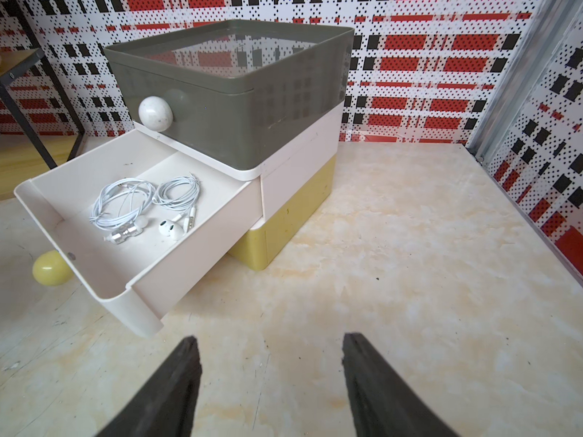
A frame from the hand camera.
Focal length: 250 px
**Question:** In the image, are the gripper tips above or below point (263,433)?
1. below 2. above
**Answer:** 2. above

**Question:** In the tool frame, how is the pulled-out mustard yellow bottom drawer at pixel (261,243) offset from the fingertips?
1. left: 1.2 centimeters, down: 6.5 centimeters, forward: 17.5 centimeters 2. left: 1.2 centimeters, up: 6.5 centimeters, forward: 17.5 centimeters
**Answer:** 1. left: 1.2 centimeters, down: 6.5 centimeters, forward: 17.5 centimeters

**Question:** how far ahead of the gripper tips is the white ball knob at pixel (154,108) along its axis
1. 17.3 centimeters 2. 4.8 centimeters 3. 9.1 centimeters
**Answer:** 1. 17.3 centimeters

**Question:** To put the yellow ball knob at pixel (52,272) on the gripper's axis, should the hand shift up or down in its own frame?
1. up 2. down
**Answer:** 2. down

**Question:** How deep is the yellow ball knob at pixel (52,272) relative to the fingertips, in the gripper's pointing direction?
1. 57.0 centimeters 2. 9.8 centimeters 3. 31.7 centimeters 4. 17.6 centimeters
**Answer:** 2. 9.8 centimeters

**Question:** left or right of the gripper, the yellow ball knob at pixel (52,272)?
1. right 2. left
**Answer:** 2. left

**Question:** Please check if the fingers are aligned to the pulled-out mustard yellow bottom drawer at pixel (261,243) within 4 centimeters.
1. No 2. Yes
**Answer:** 1. No

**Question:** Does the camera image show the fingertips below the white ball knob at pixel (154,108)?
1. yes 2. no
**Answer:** 1. yes

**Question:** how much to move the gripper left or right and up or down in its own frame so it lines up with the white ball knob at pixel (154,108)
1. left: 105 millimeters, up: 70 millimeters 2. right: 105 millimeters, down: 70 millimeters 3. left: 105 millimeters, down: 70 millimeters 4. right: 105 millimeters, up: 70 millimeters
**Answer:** 1. left: 105 millimeters, up: 70 millimeters

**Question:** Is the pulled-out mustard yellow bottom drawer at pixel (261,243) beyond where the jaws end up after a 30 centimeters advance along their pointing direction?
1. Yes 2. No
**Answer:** 2. No

